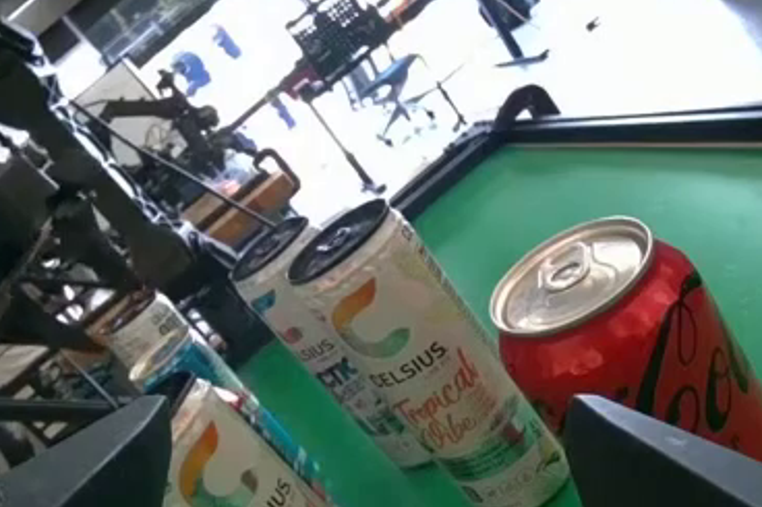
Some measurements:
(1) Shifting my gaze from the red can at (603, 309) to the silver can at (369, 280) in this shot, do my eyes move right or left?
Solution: Left
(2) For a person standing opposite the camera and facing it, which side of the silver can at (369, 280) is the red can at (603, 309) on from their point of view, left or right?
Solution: Left
